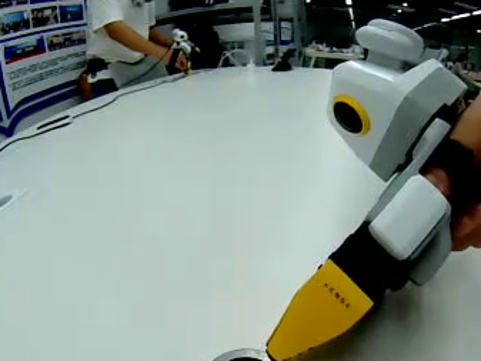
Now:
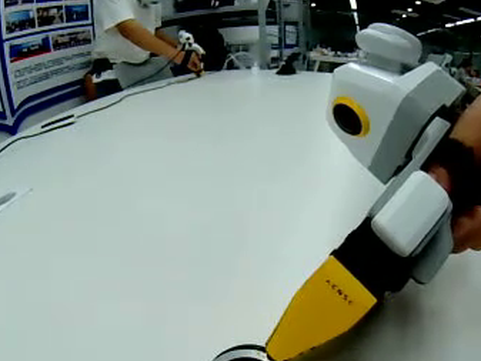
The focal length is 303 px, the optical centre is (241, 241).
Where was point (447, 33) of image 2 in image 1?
[443, 27]
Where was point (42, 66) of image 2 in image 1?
[36, 67]
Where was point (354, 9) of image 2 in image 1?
[349, 4]
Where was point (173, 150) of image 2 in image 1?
[169, 149]
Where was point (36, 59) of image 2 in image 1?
[31, 60]
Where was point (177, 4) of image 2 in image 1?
[172, 3]
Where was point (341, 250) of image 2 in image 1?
[339, 254]
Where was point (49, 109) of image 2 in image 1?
[44, 110]
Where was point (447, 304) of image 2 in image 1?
[446, 301]
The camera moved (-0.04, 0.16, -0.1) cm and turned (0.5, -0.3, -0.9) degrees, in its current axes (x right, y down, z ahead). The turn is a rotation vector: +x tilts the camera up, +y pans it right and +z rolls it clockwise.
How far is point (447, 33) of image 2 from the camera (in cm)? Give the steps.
Same point in image 1: (443, 27)
Lens distortion: too large to triangulate
Depth: about 380.7 cm
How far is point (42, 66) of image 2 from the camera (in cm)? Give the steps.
Same point in image 1: (36, 67)
Lens distortion: too large to triangulate
Depth: about 163.3 cm
